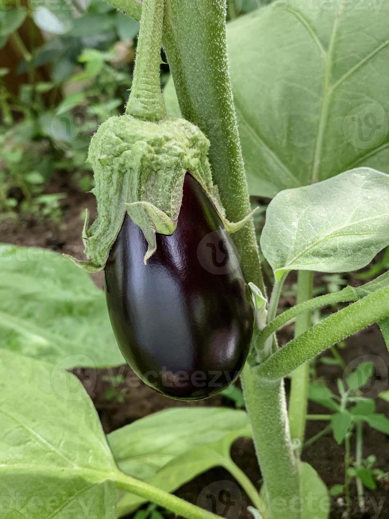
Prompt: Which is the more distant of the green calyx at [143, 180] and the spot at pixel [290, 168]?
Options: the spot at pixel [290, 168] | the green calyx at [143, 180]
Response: the spot at pixel [290, 168]

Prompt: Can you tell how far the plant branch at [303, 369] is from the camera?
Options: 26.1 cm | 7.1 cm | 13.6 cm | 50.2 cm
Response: 50.2 cm

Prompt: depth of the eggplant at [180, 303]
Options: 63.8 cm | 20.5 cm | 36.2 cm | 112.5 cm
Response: 36.2 cm

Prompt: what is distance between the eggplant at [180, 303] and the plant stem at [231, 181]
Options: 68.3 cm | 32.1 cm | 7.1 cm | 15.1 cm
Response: 7.1 cm

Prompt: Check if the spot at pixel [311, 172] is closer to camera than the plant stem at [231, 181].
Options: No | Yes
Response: No

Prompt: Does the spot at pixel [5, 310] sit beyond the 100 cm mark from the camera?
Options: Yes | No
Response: No

